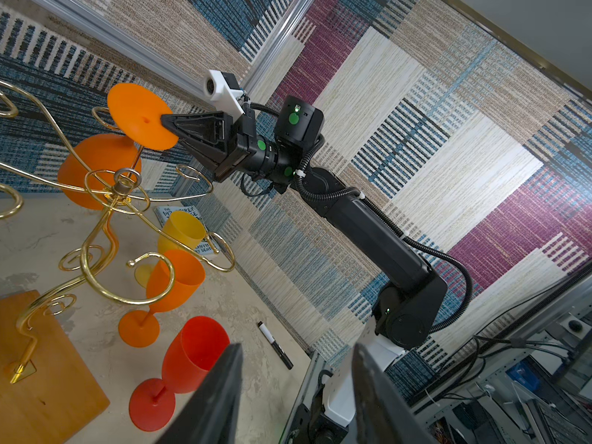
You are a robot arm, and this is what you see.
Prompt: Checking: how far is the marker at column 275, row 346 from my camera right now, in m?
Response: 0.708 metres

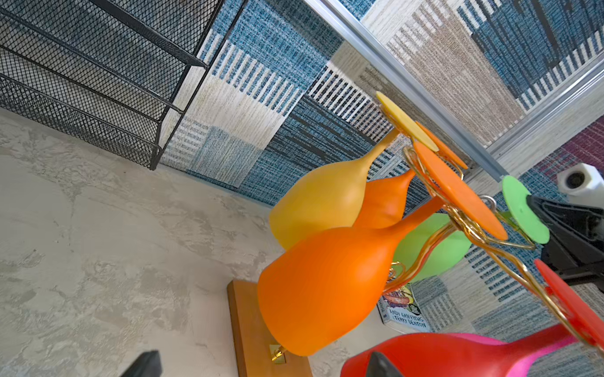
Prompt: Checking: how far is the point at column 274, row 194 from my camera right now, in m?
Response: 0.730 metres

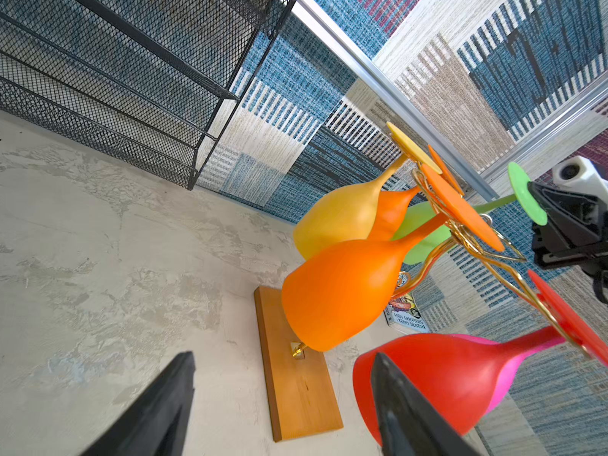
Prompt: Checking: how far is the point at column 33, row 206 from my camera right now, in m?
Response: 0.312 metres

